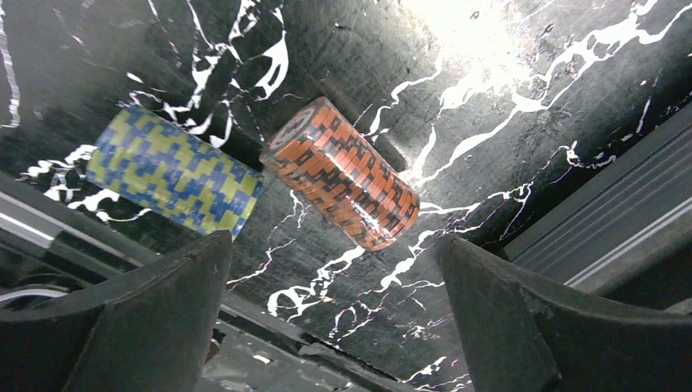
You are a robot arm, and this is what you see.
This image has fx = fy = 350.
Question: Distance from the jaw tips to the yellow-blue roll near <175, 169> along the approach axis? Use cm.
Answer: Approximately 2.2 cm.

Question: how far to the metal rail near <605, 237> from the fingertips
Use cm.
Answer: Approximately 12.4 cm.

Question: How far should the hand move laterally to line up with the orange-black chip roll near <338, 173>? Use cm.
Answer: 0.2 cm to the right.

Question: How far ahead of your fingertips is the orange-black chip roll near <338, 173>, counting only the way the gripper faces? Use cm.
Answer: Approximately 2.0 cm.

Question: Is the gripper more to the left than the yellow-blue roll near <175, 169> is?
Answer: Nope.

